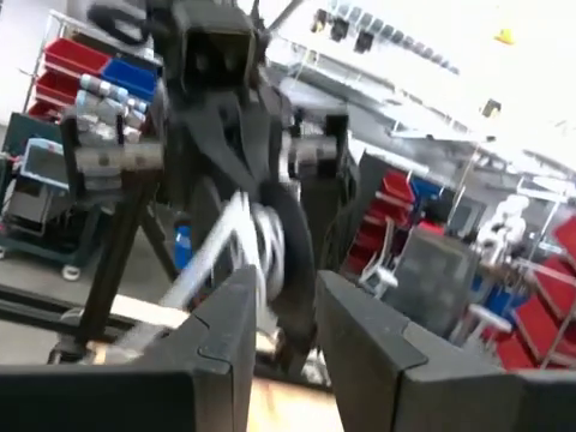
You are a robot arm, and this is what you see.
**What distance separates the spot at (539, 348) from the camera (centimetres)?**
~284.1 centimetres

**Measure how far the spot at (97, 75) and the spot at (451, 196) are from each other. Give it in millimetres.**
~4336 millimetres

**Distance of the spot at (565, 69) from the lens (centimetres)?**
~402.5 centimetres

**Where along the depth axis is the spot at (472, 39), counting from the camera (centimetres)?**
~409.0 centimetres

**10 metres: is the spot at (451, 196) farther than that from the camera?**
no

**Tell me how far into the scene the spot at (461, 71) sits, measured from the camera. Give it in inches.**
~180.8 inches

